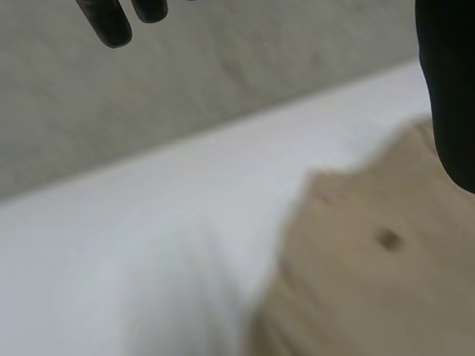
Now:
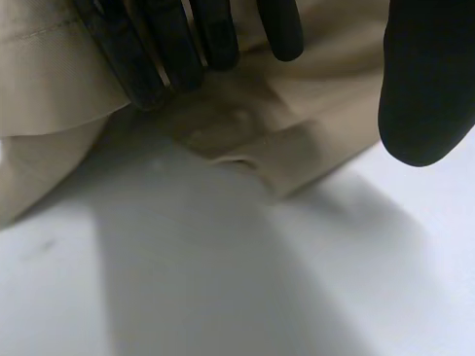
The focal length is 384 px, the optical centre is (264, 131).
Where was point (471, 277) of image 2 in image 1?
out of view
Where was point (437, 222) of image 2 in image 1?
out of view
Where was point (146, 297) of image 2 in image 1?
out of view
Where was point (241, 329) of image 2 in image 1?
out of view
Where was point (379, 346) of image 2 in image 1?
out of view
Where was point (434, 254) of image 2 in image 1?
out of view
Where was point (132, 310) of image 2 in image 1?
out of view
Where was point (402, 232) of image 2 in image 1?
out of view
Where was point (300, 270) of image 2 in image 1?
out of view
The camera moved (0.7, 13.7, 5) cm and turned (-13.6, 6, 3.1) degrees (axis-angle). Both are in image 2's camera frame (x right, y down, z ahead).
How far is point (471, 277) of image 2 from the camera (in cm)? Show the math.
Same point in image 1: out of view, so can't triangulate
Depth by eye ≈ 23.7 cm
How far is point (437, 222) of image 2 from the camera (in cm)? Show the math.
Same point in image 1: out of view, so can't triangulate
Depth by eye ≈ 26.1 cm
